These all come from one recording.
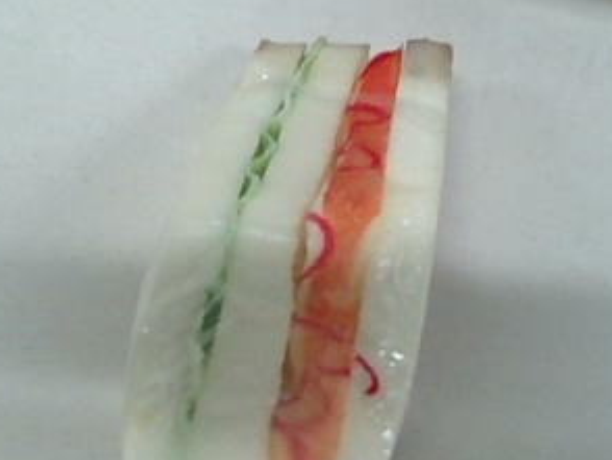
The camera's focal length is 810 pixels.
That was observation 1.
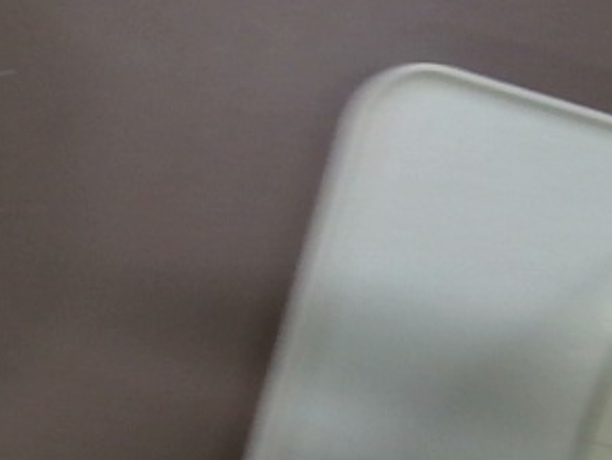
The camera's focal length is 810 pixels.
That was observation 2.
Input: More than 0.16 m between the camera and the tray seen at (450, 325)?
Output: Yes.
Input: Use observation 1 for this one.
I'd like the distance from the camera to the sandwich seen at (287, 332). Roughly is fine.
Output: Depth: 0.13 m.
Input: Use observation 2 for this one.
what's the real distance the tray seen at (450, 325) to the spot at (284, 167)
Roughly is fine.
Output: I get 0.10 m.
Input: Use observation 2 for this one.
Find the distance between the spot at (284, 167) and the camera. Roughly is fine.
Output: Depth: 0.36 m.
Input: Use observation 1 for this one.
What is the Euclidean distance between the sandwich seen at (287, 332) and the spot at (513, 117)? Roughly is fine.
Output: Just about 0.11 m.
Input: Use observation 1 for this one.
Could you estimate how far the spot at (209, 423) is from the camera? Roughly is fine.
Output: The spot at (209, 423) sits about 0.12 m away.
